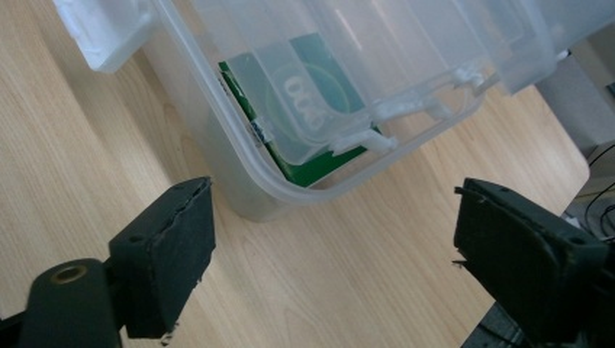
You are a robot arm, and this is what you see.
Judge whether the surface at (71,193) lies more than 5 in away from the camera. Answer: yes
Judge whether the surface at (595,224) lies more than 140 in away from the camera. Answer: no
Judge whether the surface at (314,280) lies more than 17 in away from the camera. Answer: no
